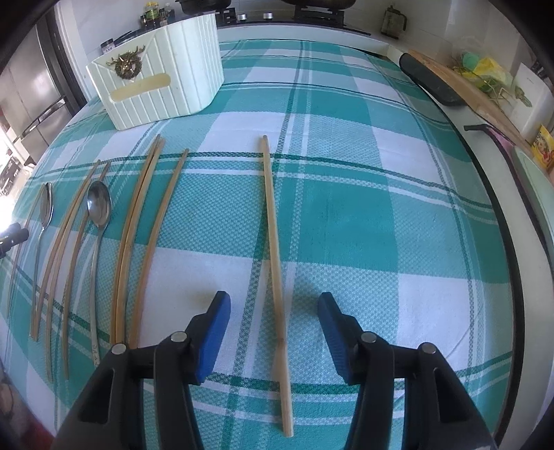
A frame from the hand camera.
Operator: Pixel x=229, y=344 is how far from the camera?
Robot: approximately 11.3 centimetres
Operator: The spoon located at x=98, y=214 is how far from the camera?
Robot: approximately 14.4 centimetres
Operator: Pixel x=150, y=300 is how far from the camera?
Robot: approximately 12.4 centimetres
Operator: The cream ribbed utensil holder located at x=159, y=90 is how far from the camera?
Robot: approximately 17.6 centimetres
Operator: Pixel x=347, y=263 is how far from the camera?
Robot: approximately 13.3 centimetres
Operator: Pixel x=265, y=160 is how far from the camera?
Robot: approximately 17.4 centimetres
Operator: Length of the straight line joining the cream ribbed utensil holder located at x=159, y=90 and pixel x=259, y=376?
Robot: approximately 29.1 centimetres
